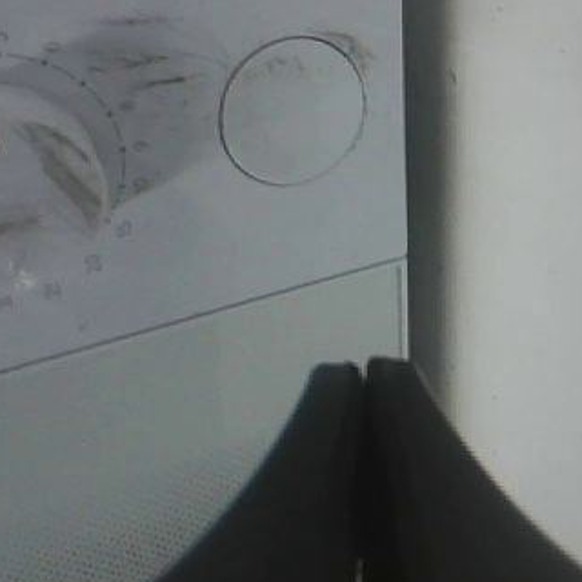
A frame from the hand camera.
### To pick up the round button, how wide is it across? No need to be exact.
0.03 meters

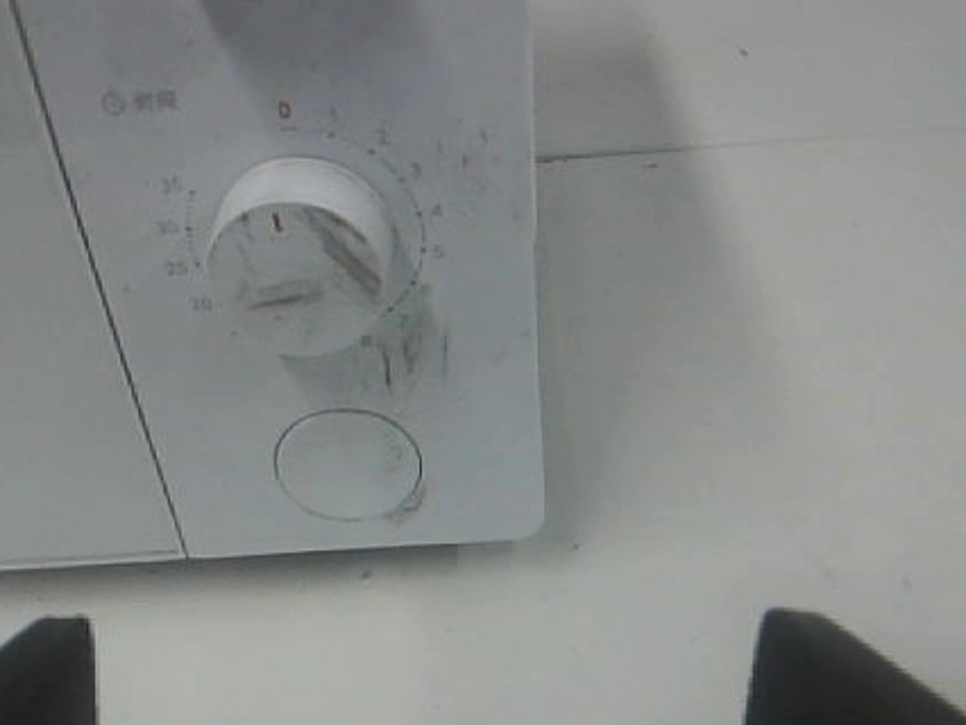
### To pick up the round door button, how wide is it across? No need to be exact.
0.04 meters

